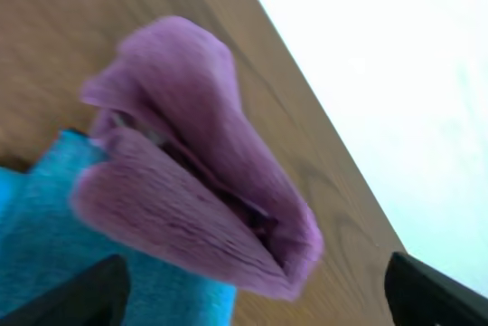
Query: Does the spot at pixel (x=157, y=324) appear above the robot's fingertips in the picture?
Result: No.
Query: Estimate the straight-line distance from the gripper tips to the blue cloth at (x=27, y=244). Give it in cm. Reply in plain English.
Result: The gap between the jaw tips and the blue cloth at (x=27, y=244) is about 10 centimeters.
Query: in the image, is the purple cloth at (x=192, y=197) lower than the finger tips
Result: No.
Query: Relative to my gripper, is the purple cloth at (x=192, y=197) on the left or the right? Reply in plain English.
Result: The side of the gripper that the purple cloth at (x=192, y=197) is on is the left.
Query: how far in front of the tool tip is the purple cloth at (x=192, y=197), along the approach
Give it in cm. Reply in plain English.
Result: Counting only the direction the gripper points, the purple cloth at (x=192, y=197) is ahead of the jaw tips by 5 centimeters.
